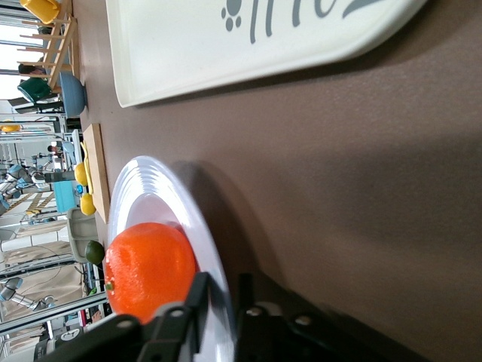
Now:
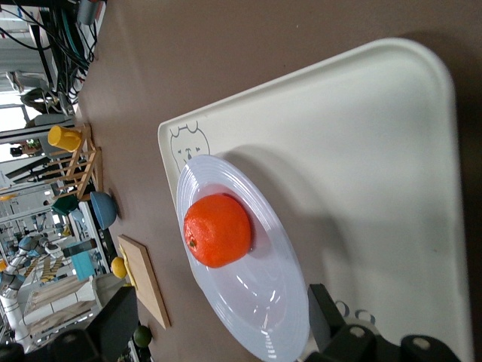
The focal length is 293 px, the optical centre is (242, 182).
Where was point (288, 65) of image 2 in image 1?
out of view
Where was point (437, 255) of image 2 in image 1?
out of view
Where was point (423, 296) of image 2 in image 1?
out of view
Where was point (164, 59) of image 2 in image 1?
out of view
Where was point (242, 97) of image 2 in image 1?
out of view
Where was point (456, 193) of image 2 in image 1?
out of view
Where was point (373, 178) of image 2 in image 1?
out of view
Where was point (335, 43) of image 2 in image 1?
out of view
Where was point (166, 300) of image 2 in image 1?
[110, 185]
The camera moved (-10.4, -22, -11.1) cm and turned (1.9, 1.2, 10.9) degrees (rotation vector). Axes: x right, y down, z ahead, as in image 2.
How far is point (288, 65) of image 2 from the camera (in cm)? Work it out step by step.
Same point in image 1: out of view, so can't triangulate
Depth by eye ≈ 21.6 cm
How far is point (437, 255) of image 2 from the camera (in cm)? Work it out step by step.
Same point in image 1: out of view, so can't triangulate
Depth by eye ≈ 16.1 cm
